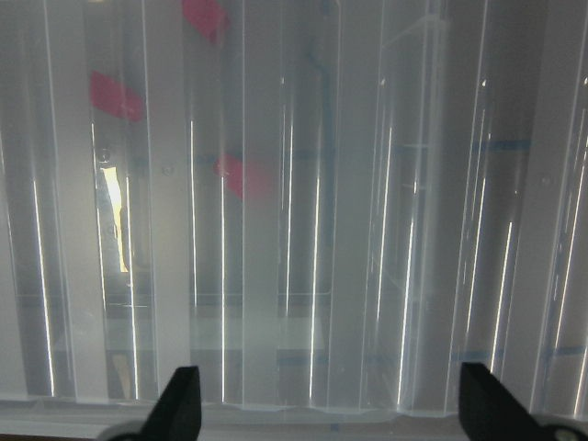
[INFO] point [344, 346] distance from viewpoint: 12.0 inches
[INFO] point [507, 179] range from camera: 11.0 inches
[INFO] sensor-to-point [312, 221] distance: 11.3 inches
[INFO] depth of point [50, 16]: 10.5 inches
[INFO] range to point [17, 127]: 11.0 inches
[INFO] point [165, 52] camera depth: 10.5 inches
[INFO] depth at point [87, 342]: 12.1 inches
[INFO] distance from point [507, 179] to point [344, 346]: 6.3 inches
